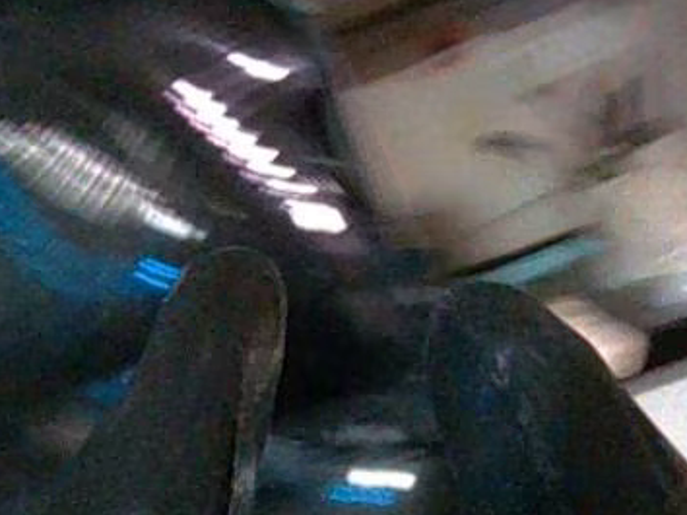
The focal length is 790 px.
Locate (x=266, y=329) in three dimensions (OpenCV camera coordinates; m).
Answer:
(-0.009, 0.008, 0.085)

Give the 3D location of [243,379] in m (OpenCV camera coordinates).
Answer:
(-0.009, 0.011, 0.073)

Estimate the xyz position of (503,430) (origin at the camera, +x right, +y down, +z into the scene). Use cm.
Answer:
(1.5, 1.6, 7.7)

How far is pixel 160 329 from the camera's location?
79 mm

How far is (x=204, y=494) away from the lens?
2.40 inches

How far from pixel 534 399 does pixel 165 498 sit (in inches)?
1.35

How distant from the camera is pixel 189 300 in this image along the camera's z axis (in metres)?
0.084

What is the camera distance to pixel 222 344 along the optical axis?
76mm

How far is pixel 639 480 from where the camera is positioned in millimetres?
66

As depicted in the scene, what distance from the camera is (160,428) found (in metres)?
0.064

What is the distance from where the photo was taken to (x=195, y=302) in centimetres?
8.3

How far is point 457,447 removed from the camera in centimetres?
9.0

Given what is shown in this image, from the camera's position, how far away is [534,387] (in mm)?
75
